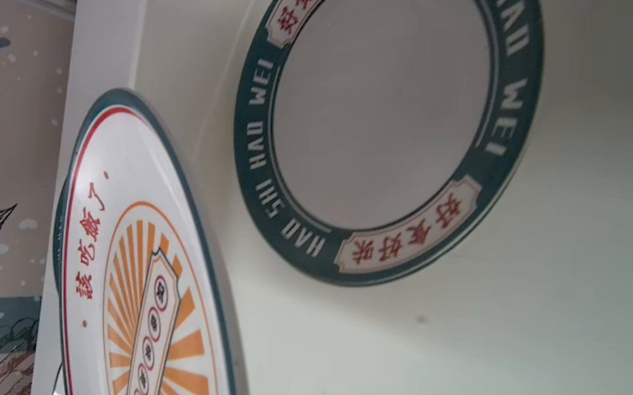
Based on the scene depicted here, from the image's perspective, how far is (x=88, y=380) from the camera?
0.19 metres

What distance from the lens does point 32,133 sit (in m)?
0.62

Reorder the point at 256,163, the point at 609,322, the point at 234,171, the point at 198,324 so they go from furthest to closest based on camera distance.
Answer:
the point at 234,171 → the point at 256,163 → the point at 609,322 → the point at 198,324

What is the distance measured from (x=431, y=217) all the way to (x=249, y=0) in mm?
190

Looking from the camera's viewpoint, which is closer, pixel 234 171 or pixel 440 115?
pixel 440 115

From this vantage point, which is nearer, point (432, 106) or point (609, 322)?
point (609, 322)

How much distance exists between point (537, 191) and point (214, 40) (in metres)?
0.21

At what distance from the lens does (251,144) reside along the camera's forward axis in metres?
0.28

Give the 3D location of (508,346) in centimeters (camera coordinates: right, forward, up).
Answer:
(7.7, 19.1, -5.8)

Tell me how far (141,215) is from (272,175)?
12.6cm

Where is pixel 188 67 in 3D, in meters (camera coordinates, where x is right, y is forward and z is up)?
(-0.087, 0.277, 0.082)

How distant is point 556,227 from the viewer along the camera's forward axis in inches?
7.30

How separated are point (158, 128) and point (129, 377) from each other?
3.88 inches

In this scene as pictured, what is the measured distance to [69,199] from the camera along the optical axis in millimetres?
191

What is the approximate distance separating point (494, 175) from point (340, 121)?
8.9 cm

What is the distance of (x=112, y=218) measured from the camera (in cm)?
16.5

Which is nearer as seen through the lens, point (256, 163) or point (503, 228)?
point (503, 228)

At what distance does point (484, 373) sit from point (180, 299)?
0.455ft

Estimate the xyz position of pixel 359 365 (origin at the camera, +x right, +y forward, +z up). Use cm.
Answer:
(2.1, 23.4, -8.5)

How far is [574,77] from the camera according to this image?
0.611 ft

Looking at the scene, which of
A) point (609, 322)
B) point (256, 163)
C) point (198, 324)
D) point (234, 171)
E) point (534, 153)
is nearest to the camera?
point (198, 324)

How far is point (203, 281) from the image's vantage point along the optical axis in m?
0.12

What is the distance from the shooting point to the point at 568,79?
0.19 m
